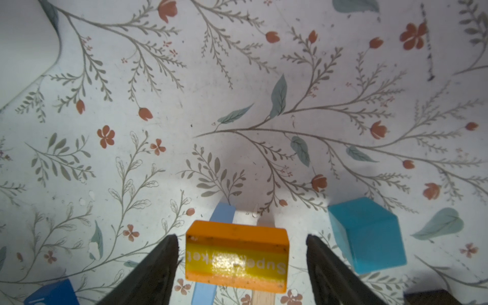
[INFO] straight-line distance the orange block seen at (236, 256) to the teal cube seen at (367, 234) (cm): 7.7
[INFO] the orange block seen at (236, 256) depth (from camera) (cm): 9.3
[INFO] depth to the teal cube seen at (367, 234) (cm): 9.9
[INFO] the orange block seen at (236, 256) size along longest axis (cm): 5.7
